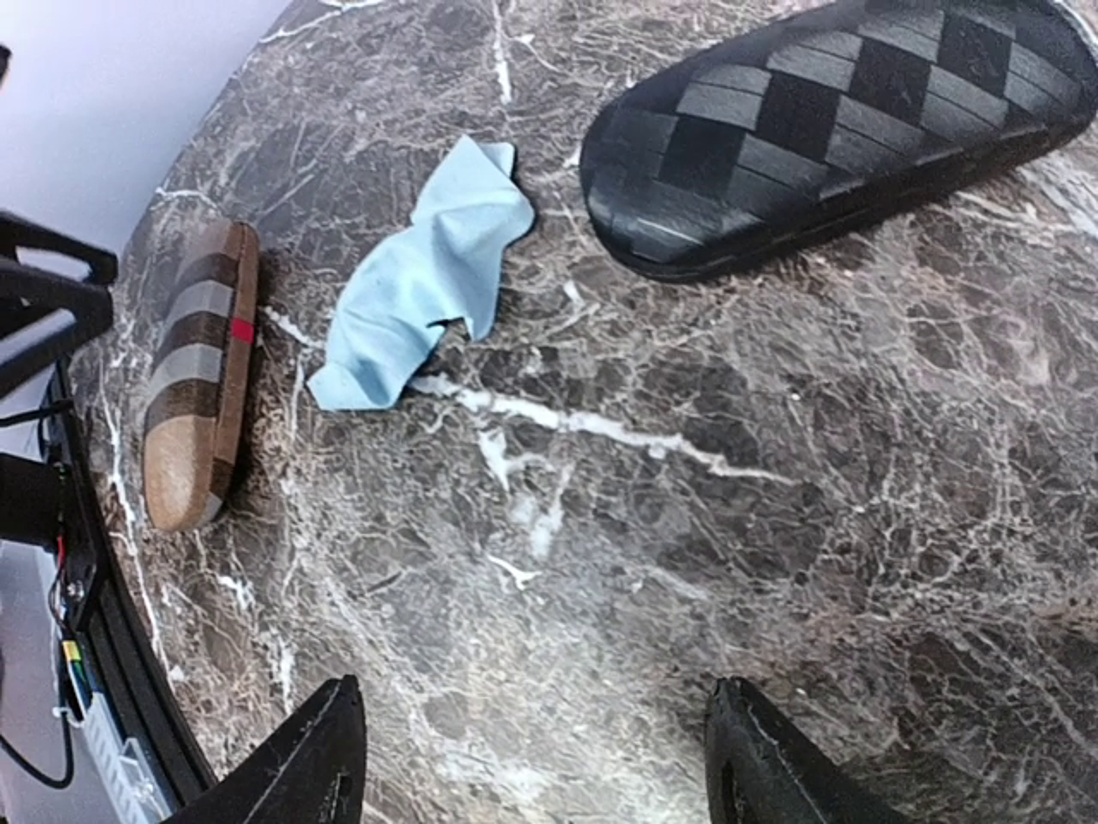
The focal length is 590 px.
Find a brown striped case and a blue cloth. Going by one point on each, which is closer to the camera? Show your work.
Brown striped case: pixel (199, 364), depth ≈ 22.4 cm
Blue cloth: pixel (429, 275), depth ≈ 18.0 cm
Comparison: 18.0 < 22.4
Answer: blue cloth
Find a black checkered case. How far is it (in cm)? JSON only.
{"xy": [848, 112], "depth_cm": 11.4}
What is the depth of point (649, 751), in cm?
13.3
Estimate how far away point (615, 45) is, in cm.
20.3
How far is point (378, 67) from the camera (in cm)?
28.4
